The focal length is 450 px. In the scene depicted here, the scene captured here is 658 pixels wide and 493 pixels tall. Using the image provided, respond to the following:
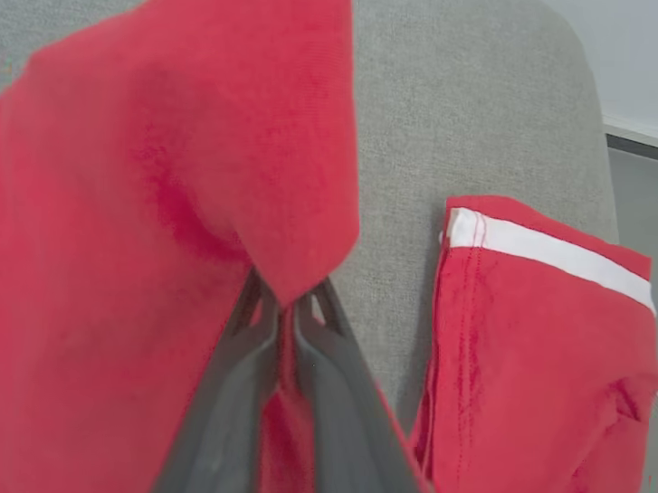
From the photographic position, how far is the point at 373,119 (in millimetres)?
269

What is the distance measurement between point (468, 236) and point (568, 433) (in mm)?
114

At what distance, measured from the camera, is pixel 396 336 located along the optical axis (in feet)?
0.792

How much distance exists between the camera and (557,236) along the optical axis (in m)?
0.250

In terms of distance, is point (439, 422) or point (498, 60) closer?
point (439, 422)

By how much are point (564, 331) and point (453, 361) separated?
0.201ft

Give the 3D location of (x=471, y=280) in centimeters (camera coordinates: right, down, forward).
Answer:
(7.3, 1.8, 23.3)

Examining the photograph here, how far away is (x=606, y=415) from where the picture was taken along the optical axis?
24.3 centimetres

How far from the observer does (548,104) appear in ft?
1.076

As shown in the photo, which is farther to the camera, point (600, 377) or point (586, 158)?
point (586, 158)

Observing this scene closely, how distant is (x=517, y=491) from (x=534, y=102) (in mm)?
251

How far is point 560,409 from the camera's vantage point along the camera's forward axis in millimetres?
230

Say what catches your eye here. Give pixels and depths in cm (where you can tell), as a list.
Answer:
- red garment (130,259)
- red sleeve (536,367): 22.5 cm

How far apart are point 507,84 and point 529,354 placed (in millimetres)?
192

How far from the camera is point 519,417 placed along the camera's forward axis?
219mm

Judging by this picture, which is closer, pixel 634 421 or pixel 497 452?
pixel 497 452

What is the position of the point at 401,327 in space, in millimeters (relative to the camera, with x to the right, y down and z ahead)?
(39, 44, 244)

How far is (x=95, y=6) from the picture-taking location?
0.236 metres
